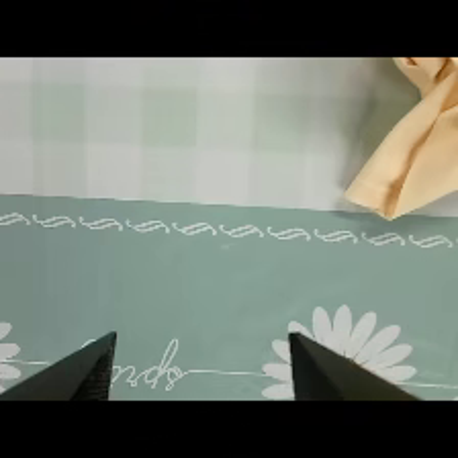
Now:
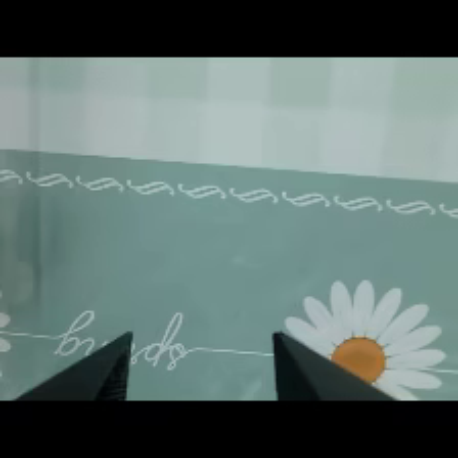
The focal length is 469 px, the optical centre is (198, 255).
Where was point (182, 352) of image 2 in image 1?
[179, 374]
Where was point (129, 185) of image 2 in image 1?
[128, 224]
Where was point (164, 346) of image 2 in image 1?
[162, 369]
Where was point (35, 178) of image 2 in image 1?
[41, 220]
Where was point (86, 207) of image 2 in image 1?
[89, 245]
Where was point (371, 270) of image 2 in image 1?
[348, 296]
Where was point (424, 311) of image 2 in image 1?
[396, 332]
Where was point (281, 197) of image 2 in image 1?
[266, 232]
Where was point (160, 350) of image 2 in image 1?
[158, 373]
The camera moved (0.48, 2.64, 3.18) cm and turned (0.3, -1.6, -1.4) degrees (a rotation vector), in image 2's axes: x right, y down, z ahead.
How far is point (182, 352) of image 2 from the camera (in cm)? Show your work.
In image 1: (179, 374)
Lens distortion: small
With the camera's turn undone = (179, 374) rotated by (-0.3, 1.6, 1.4) degrees = (189, 376)
Disparity in y = 376 − 352 = 24 px
Pixels from centre = 376 − 255 = 121 px
Depth = (focal length × move down − pixels from centre × move ahead) / disparity = (469 × 2.64 − 121 × 3.18) / 24 = (1238.16 − 384.78) / 24 = 853.38 / 24 = 35.6 cm
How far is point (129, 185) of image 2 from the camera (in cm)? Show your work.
In image 1: (128, 224)
Lens distortion: small
With the camera's turn undone = (128, 224) rotated by (-0.3, 1.6, 1.4) degrees = (142, 225)
Disparity in y = 225 − 185 = 40 px
Pixels from centre = 225 − 255 = -30 px
Depth = (focal length × move down − pixels from centre × move ahead) / disparity = (469 × 2.64 − (-30) × 3.18) / 40 = (1238.16 − (-95.4)) / 40 = 1333.56 / 40 = 33.3 cm
